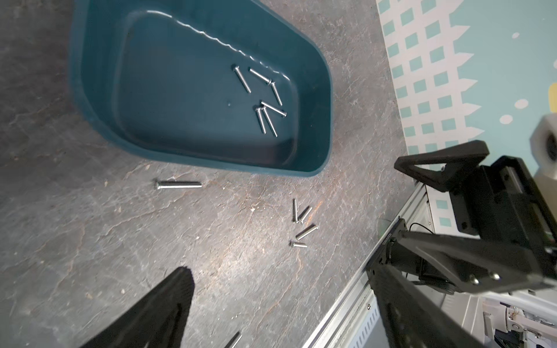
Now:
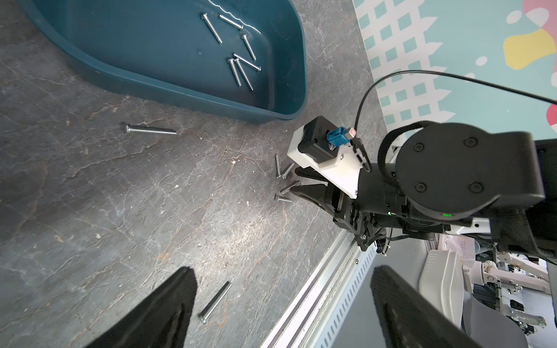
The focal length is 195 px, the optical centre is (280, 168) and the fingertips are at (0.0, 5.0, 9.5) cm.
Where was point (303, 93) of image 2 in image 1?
[328, 147]
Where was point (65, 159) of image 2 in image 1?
[100, 219]
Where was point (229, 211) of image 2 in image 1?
[244, 260]
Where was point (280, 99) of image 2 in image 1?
[303, 152]
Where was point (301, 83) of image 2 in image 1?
[326, 137]
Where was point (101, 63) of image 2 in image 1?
[142, 151]
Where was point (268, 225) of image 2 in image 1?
[281, 272]
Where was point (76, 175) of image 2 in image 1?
[108, 233]
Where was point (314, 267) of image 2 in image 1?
[324, 313]
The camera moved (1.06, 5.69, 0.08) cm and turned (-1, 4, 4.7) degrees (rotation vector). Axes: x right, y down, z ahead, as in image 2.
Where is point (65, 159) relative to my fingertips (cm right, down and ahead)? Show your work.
In image 1: (100, 219)
Lens distortion: small
Without the rotation = (100, 219) rotated by (1, -4, -4.7) degrees = (79, 235)
Disparity in y = 235 - 159 = 76 px
Pixels from centre = 235 - 168 = 67 px
Depth = (focal length * move down - pixels from centre * move ahead) / disparity = (195 * 5.69 - 67 * 0.08) / 76 = (1109.55 - 5.36) / 76 = 1104.19 / 76 = 14.5 cm
Right of the camera = (x - centre x) * depth / focal length = (65 - 280) * 14.5 / 195 = -16.0 cm
Down from the camera = (y - centre y) * depth / focal length = (159 - 168) * 14.5 / 195 = -0.7 cm
Offset = (right, down, depth) - fingertips = (-16.0, -0.7, 14.5) - (0.0, 5.0, 9.5) = (-16.0, -5.7, 5.0) cm
If I closed now, would that point be between the fingertips? no
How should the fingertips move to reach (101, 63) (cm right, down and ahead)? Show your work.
In image 1: (142, 151)
Lens distortion: small
Without the rotation = (142, 151) rotated by (1, -4, -4.7) degrees = (119, 159)
Disparity in y = 159 - 63 = 96 px
Pixels from centre = 159 - 168 = -9 px
Depth = (focal length * move down - pixels from centre * move ahead) / disparity = (195 * 5.69 - (-9) * 0.08) / 96 = (1109.55 - (-0.72)) / 96 = 1110.27 / 96 = 11.6 cm
Right of the camera ≈ -10.7 cm
Down from the camera ≈ -5.9 cm
Offset = (right, down, depth) - fingertips = (-10.7, -5.9, 11.6) - (0.0, 5.0, 9.5) = (-10.7, -10.9, 2.1) cm
If I closed now, would that point be between the fingertips? no
